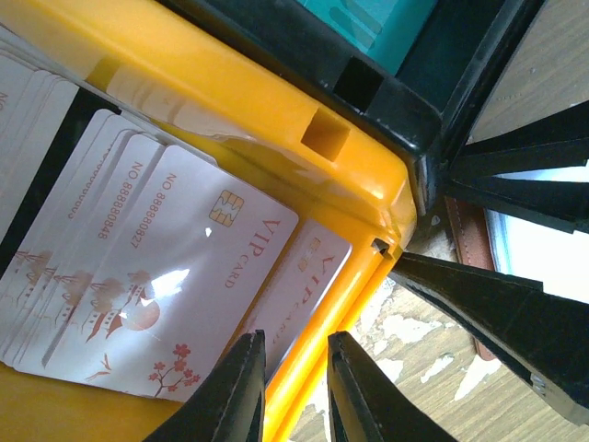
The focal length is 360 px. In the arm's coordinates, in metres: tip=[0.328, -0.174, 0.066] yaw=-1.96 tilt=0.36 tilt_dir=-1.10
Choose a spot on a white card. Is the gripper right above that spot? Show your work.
White card: at (203, 237)
Going straight down, the gripper lands at: (287, 335)
Gap right in the image ≈ -0.022 m
Gap up in the image ≈ 0.027 m
Image right, in the arm's axes = (cos(yaw), sin(yaw)) = (cos(-1.96), sin(-1.96)) = (-0.379, -0.925)
Image up, in the arm's axes = (-sin(yaw), cos(yaw)) = (0.925, -0.379)
Move = gap right · image right + gap up · image up = -0.022 · (-0.379, -0.925) + 0.027 · (0.925, -0.379) = (0.033, 0.010) m
New position = tip + move = (0.328, -0.174) + (0.033, 0.010) = (0.361, -0.164) m
Length of the move = √(0.033² + 0.010²) = 0.034 m
Lined up (within 0.02 m)? 0.034 ≥ 0.02, so no
